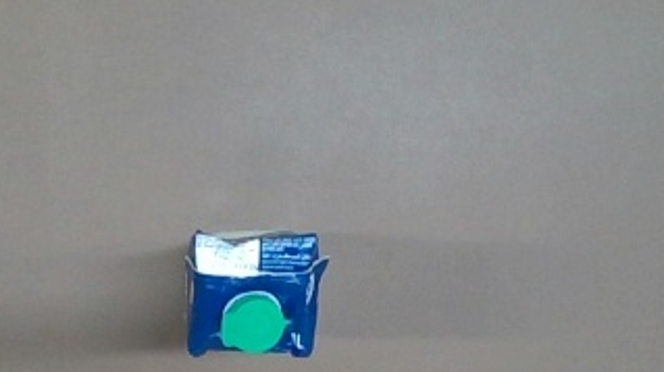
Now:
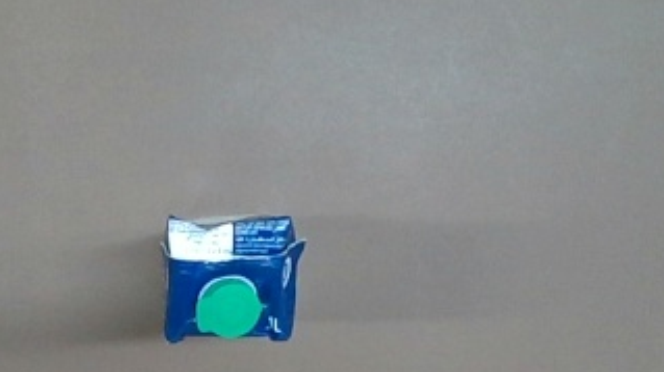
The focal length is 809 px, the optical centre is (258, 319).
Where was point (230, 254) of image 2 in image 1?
[255, 270]
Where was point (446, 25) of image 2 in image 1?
[466, 48]
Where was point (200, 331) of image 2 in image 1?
[224, 345]
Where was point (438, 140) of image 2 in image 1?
[455, 160]
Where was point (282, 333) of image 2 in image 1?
[303, 349]
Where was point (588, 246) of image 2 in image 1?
[600, 268]
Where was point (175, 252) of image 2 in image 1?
[202, 267]
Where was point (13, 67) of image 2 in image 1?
[36, 77]
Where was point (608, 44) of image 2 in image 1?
[625, 70]
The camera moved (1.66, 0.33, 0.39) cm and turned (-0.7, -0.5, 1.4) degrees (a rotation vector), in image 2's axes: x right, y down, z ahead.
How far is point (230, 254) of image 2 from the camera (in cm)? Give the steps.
In image 1: (255, 270)
Lens distortion: small
Without the rotation = (255, 270) rotated by (0.7, 0.5, -1.4) degrees = (261, 260)
Disparity in x = 261 - 230 = 31 px
Pixels from centre = 261 - 258 = 3 px
Depth = (focal length · move right - pixels from centre · move ahead) / disparity = (809 · 1.66 - 3 · 0.39) / 31 = (1342.94 - 1.17) / 31 = 1341.77 / 31 = 43.3 cm
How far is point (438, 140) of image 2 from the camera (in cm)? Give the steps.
In image 1: (455, 160)
Lens distortion: small
Without the rotation = (455, 160) rotated by (0.7, 0.5, -1.4) degrees = (459, 144)
Disparity in x = 459 - 438 = 21 px
Pixels from centre = 459 - 258 = 201 px
Depth = (focal length · move right - pixels from centre · move ahead) / disparity = (809 · 1.66 - 201 · 0.39) / 21 = (1342.94 - 78.39) / 21 = 1264.55 / 21 = 60.2 cm
